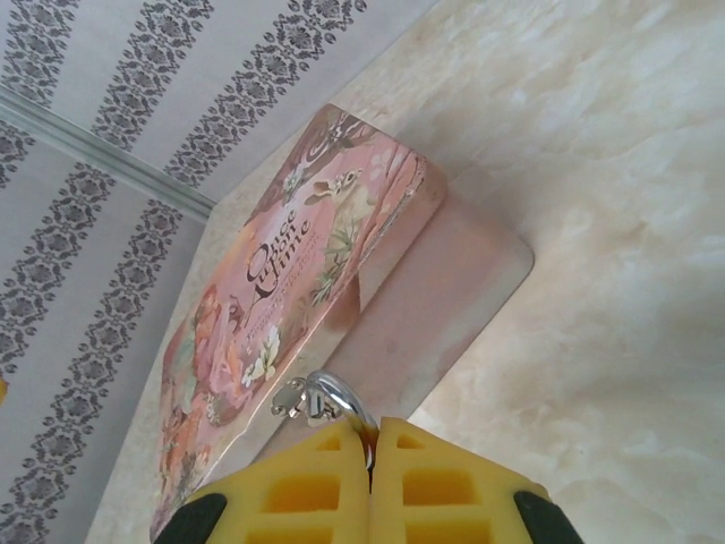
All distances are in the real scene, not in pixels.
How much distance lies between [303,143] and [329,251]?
0.13 m

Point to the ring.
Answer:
(331, 377)

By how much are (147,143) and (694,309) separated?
2.793 ft

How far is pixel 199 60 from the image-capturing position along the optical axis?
62.6cm

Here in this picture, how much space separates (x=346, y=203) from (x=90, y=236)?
0.73 meters

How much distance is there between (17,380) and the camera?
2.177 ft

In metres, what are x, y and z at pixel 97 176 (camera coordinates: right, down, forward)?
(-0.488, -0.185, 0.814)

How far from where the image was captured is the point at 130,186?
85.0 cm

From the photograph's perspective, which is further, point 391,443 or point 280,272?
point 280,272

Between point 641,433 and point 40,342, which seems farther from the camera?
point 40,342

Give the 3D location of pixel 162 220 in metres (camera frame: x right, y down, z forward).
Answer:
(-0.394, -0.111, 0.873)

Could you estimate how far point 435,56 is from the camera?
1.343 ft

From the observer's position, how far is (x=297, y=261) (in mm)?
242

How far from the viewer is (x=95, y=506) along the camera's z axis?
2.232 ft

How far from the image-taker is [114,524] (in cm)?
54.3

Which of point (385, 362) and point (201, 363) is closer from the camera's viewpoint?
point (385, 362)

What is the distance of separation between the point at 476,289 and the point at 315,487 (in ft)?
0.53

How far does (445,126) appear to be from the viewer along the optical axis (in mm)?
346
